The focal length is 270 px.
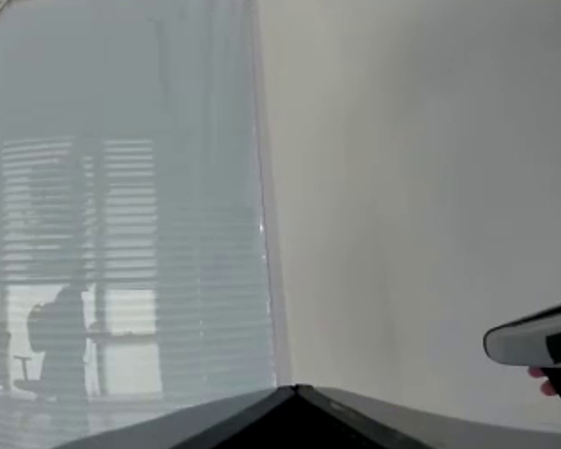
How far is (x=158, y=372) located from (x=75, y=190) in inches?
16.77

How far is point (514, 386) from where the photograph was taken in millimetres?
285

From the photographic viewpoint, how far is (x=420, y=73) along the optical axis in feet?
1.679

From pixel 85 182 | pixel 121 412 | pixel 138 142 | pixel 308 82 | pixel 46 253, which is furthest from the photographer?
pixel 308 82

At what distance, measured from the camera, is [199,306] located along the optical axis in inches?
19.65

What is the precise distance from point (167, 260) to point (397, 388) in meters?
0.561

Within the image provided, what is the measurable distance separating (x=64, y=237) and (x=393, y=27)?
89.3 centimetres

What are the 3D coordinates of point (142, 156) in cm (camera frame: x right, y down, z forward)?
(-31.4, -16.1, 57.5)

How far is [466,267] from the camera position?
0.412m

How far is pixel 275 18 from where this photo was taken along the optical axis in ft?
2.872

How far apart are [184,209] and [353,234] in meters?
0.384

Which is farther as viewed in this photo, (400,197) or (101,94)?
(101,94)

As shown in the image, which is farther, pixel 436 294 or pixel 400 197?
pixel 400 197

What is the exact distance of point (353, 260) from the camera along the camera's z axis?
1.992ft

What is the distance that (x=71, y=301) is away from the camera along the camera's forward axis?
17.17 inches

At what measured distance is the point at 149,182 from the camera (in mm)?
558

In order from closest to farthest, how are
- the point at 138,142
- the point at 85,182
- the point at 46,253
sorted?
the point at 46,253 → the point at 85,182 → the point at 138,142

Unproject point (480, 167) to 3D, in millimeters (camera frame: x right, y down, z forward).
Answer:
(339, -107, 394)

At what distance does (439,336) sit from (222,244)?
0.480 metres

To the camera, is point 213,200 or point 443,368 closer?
point 443,368

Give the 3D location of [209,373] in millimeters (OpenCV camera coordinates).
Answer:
(-140, 287, 459)

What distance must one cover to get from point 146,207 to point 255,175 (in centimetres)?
25.5

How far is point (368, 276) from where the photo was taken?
1.879 ft
